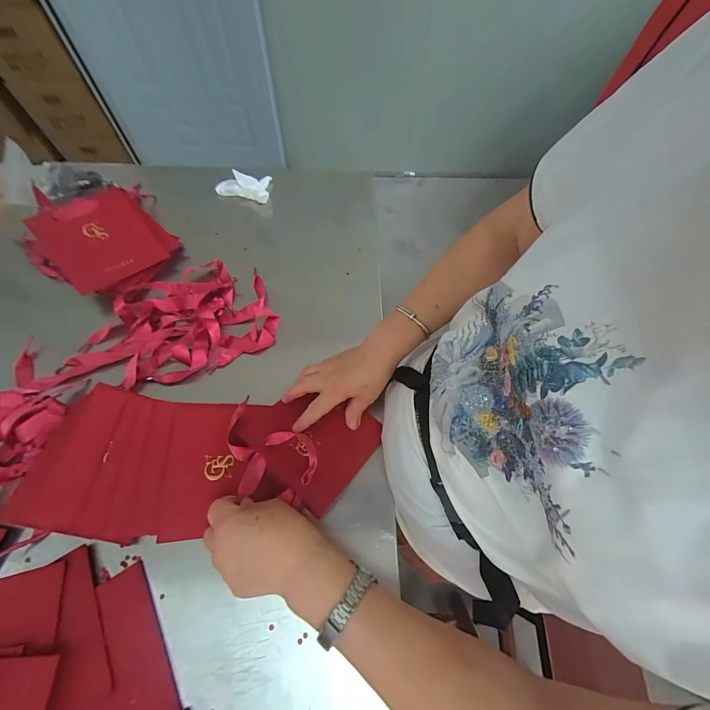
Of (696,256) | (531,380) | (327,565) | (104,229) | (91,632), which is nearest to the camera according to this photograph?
(696,256)

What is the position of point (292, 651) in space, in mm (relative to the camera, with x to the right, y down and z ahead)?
(-62, 296, 313)

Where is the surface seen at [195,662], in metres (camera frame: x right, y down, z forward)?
(-0.157, 0.301, 0.306)

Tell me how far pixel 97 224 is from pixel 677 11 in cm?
120.2

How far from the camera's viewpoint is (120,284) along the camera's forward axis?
50.0cm

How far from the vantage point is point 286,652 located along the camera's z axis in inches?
12.28

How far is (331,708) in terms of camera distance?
29.5cm

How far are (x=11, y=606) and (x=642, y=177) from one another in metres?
0.64

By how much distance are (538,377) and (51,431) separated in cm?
53.0

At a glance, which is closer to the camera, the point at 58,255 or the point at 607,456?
the point at 607,456

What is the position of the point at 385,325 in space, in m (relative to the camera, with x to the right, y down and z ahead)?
(0.037, -0.036, 0.379)

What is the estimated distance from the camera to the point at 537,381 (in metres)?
0.19

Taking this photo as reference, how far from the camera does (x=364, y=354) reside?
0.38 metres

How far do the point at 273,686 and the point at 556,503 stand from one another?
13.01 inches

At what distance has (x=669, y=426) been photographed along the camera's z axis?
13.8 centimetres

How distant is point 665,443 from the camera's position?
0.454 ft

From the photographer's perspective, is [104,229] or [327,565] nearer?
[327,565]

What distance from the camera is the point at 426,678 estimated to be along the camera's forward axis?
0.20 metres

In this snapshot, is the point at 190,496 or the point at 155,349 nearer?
the point at 190,496

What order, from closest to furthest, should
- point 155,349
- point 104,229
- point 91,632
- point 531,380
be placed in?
point 531,380 < point 91,632 < point 155,349 < point 104,229

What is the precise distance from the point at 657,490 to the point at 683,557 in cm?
2.4

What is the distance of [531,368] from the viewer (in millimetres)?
193

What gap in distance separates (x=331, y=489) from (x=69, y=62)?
2.19m
